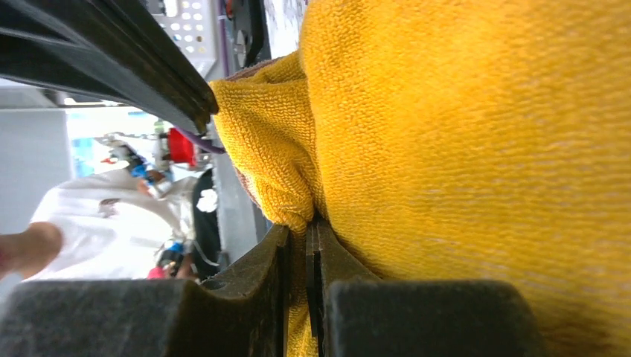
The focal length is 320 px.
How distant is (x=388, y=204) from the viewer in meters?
0.090

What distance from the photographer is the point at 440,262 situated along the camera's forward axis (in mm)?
75

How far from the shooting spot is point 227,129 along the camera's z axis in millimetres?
118

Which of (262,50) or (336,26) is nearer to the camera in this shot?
(336,26)

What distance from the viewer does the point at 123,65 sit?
3.42 inches

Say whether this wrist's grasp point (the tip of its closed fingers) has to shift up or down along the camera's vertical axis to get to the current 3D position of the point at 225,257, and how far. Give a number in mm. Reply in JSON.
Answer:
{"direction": "down", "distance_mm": 138}

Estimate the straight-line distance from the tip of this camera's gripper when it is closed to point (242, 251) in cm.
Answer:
35.2

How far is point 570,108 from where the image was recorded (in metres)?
0.047

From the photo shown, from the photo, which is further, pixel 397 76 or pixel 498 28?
pixel 397 76

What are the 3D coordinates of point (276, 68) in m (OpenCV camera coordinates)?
(-0.017, -0.046, 0.130)

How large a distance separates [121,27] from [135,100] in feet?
0.089

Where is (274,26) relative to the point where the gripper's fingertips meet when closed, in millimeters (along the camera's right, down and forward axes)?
(-23, -123, 68)

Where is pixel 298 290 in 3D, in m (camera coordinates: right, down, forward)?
(-0.007, 0.040, 0.118)

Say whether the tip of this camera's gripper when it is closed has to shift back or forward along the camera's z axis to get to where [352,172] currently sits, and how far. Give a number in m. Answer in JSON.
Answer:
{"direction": "back", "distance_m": 0.047}

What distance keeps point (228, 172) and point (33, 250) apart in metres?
0.764

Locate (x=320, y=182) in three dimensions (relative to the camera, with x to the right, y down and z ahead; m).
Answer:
(0.001, 0.001, 0.128)

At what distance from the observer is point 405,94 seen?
0.258 feet

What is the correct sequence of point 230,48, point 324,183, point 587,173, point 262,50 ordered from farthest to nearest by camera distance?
point 230,48 → point 262,50 → point 324,183 → point 587,173

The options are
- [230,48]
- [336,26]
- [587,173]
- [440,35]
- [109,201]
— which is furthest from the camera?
[109,201]

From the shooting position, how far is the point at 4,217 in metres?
2.092

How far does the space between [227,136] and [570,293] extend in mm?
107

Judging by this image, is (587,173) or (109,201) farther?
(109,201)

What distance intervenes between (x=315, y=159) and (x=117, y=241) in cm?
112.5

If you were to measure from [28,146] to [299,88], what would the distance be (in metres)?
2.874

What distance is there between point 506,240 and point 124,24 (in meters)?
0.106

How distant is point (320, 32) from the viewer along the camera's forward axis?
0.097 m

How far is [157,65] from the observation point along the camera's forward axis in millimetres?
92
